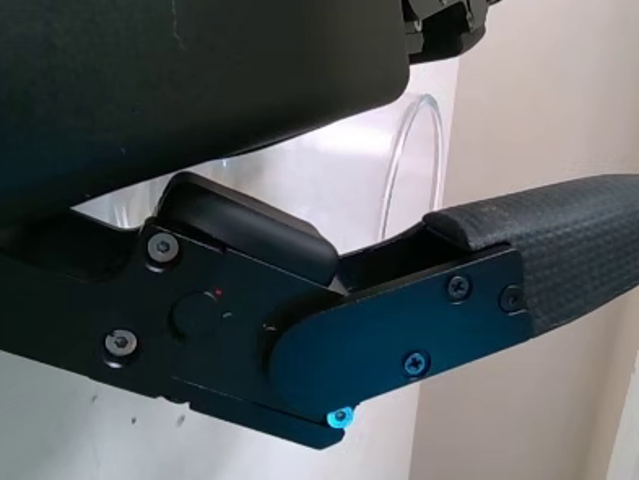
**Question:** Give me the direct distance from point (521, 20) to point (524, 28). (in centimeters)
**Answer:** 0.9 centimeters

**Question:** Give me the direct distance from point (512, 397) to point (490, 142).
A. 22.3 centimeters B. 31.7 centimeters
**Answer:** B

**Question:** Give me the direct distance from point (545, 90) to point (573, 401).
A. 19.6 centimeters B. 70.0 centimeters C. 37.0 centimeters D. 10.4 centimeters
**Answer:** C

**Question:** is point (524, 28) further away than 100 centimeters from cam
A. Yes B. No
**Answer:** B

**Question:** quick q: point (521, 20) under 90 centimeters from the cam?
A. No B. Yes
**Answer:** B

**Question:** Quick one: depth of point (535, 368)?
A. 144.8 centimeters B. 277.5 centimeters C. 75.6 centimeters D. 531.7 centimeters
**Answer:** C

